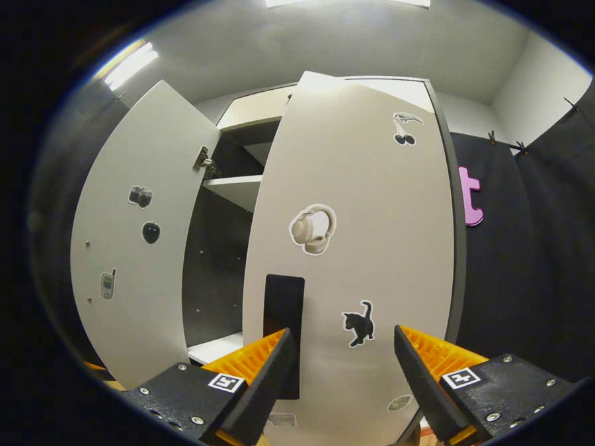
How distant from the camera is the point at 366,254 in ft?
0.750

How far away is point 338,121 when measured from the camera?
0.890 ft

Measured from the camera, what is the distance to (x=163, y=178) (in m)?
0.347

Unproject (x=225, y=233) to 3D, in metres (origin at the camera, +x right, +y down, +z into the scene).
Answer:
(-0.201, 0.031, 0.566)

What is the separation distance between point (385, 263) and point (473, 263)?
0.611m

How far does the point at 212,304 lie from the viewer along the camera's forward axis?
50.4 cm

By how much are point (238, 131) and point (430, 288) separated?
0.538 metres

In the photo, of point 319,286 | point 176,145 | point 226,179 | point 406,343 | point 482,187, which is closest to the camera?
point 406,343

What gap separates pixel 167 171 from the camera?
35.3 cm

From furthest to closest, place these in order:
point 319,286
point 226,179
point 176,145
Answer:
point 226,179, point 176,145, point 319,286

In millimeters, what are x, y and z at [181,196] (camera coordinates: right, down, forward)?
(-250, -64, 400)

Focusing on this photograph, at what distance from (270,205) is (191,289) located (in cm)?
35.7

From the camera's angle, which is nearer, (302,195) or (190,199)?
(302,195)

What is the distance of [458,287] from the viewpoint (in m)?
0.202

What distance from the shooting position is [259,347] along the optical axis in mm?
115

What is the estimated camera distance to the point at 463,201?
0.767ft

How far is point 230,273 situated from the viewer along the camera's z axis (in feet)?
1.915

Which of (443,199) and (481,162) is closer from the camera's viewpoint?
(443,199)

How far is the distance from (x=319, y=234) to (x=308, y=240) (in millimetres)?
15

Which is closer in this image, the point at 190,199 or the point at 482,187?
the point at 190,199

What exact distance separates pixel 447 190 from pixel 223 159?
504mm

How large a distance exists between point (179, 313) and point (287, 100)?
0.596 metres

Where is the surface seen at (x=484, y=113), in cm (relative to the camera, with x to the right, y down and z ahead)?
(157.5, -117.2, 108.1)
